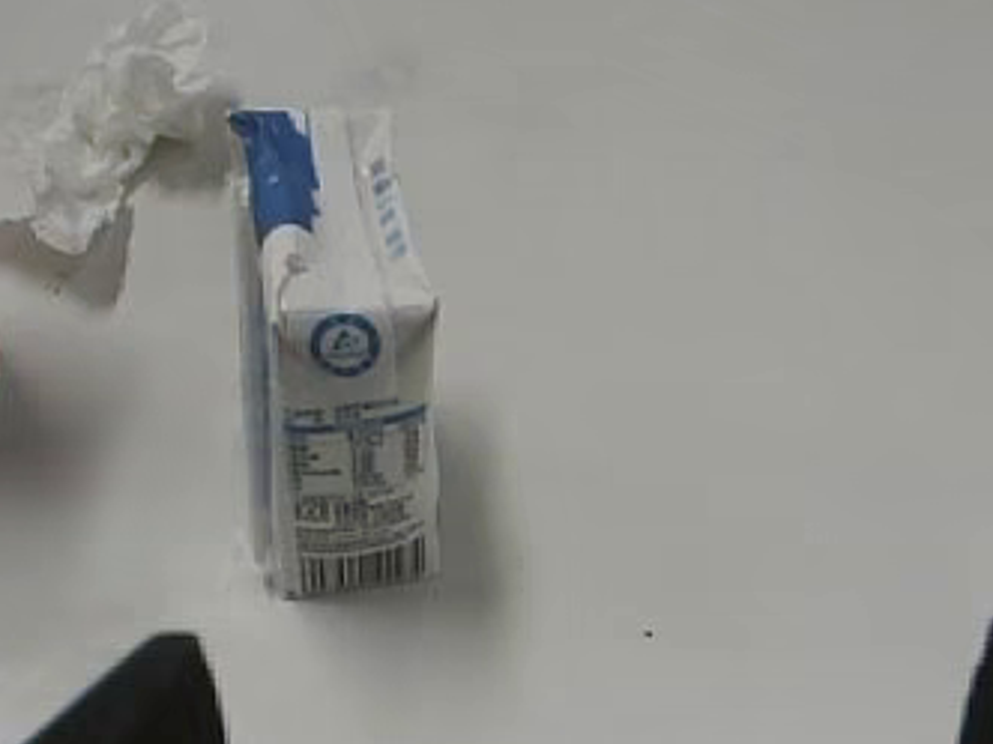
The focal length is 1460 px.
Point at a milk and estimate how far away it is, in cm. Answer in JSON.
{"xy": [348, 374], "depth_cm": 29.6}
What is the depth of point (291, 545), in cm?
34.2
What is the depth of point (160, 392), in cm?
39.6
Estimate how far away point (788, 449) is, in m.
0.411
